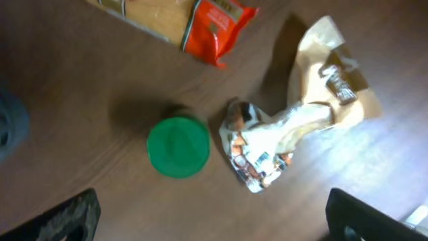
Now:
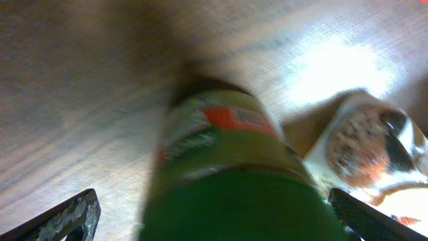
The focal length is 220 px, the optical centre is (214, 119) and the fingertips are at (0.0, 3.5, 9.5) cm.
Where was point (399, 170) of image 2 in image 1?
[247, 121]
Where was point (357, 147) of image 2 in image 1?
[233, 117]
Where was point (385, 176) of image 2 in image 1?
[243, 124]
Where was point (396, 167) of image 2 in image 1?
[245, 120]
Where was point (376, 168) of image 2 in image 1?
[239, 122]
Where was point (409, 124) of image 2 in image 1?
[251, 105]
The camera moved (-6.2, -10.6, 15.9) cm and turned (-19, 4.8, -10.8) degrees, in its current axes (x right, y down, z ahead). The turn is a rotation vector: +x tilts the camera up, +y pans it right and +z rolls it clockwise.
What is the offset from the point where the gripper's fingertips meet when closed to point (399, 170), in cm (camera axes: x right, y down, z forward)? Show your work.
In image 1: (247, 121)
Lens distortion: small
Corrected for the turn = (247, 121) rotated by (19, -4.8, 10.8) degrees = (236, 51)
Parallax in x = 236 - 399 = -163 px
Pixels from centre = 236 - 214 = 22 px
Depth = (focal length · move right - pixels from centre · move ahead) / parallax = (220 · (-6.2) - 22 · 15.9) / (-163) = (-1364 - 349.8) / (-163) = -1713.8 / (-163) = 10.5 cm
Right of the camera = (x - centre x) · depth / focal length = (399 - 214) · 10.5 / 220 = 8.8 cm
Down from the camera = (y - centre y) · depth / focal length = (170 - 119) · 10.5 / 220 = 2.4 cm
Offset = (right, down, depth) - fingertips = (8.8, 2.4, 10.5) - (0.0, 3.5, 9.5) = (8.8, -1.1, 1.0) cm
If I closed now, would that point be between the fingertips? no
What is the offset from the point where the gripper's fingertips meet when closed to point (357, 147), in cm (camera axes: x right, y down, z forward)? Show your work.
In image 1: (233, 117)
Lens distortion: small
Corrected for the turn = (233, 117) rotated by (19, -4.8, 10.8) degrees = (222, 44)
Parallax in x = 222 - 357 = -135 px
Pixels from centre = 222 - 214 = 8 px
Depth = (focal length · move right - pixels from centre · move ahead) / parallax = (220 · (-6.2) - 8 · 15.9) / (-135) = (-1364 - 127.2) / (-135) = -1491.2 / (-135) = 11.0 cm
Right of the camera = (x - centre x) · depth / focal length = (357 - 214) · 11.0 / 220 = 7.2 cm
Down from the camera = (y - centre y) · depth / focal length = (147 - 119) · 11.0 / 220 = 1.4 cm
Offset = (right, down, depth) - fingertips = (7.2, 1.4, 11.0) - (0.0, 3.5, 9.5) = (7.2, -2.1, 1.5) cm
If I closed now, would that point be between the fingertips? no
